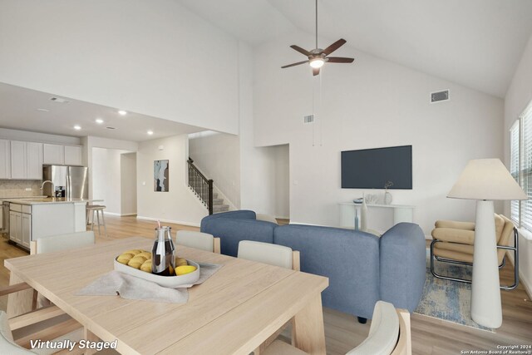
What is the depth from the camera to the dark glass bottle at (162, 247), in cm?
119.7
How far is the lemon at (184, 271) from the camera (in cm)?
120.5
